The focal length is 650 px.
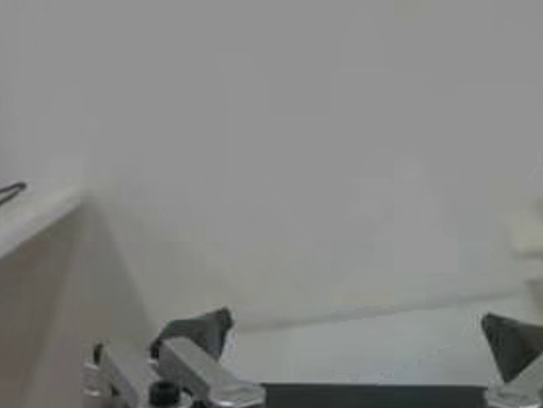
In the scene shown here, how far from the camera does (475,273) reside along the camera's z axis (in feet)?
2.386

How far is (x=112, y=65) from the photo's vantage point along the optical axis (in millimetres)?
741

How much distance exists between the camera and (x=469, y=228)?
0.717 metres

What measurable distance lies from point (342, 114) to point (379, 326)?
9.60 inches

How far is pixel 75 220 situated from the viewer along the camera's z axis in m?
0.795

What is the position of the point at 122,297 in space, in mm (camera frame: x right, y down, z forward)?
(-177, 111, 808)

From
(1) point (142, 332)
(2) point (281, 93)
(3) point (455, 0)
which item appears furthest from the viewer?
(1) point (142, 332)

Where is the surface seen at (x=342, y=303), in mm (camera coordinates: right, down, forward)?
(85, 115, 762)

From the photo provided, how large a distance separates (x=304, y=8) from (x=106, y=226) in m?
0.345

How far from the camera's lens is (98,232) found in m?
0.793

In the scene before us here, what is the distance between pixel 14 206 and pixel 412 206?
436 mm

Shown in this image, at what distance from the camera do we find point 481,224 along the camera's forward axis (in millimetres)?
714

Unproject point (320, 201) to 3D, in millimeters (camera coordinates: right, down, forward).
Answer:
(58, -4, 739)

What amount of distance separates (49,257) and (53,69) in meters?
0.226

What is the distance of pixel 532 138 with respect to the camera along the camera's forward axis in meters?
0.681

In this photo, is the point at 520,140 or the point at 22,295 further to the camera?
the point at 22,295

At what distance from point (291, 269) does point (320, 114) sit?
0.607ft

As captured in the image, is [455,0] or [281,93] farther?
[281,93]

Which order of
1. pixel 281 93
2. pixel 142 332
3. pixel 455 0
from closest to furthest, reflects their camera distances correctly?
1. pixel 455 0
2. pixel 281 93
3. pixel 142 332

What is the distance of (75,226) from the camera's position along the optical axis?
79.6 centimetres

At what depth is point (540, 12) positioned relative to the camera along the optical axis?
64.7 centimetres

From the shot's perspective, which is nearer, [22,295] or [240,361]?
[240,361]

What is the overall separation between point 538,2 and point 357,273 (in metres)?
0.359
